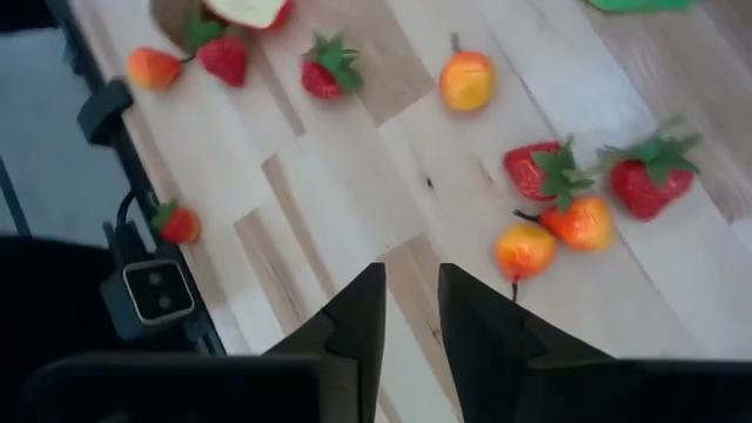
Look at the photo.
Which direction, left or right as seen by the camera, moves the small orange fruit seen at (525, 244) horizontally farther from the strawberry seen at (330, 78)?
Right.

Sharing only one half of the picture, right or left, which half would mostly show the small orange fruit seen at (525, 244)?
Right.

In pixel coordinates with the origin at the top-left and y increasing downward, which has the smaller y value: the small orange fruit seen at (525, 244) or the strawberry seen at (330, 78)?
The strawberry.

